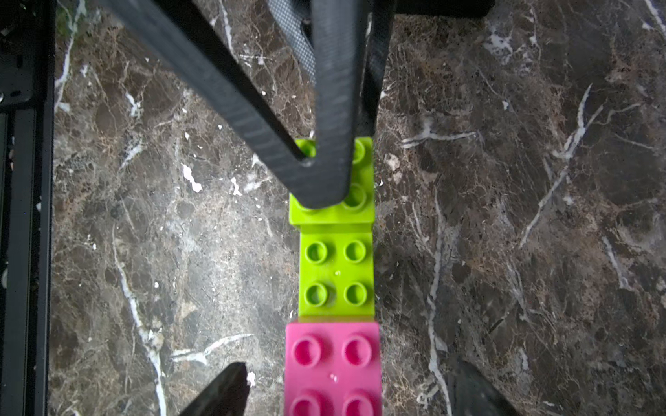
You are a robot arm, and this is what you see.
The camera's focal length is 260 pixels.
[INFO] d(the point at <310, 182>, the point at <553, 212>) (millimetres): 254
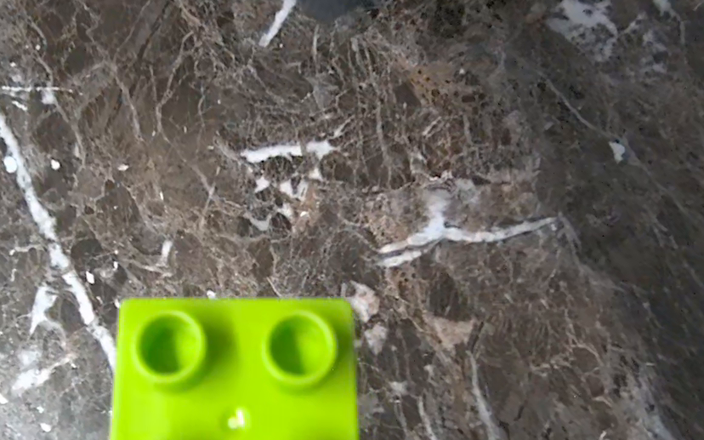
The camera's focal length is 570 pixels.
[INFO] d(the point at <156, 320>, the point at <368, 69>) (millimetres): 222
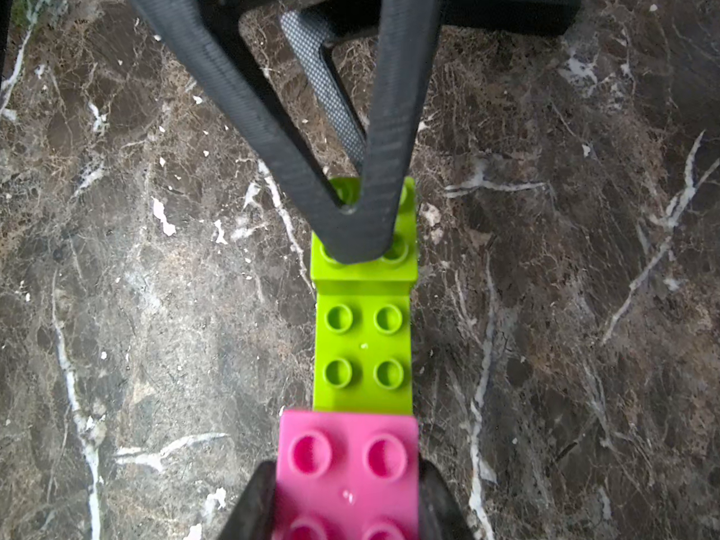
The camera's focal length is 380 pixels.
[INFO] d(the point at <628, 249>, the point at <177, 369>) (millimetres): 312
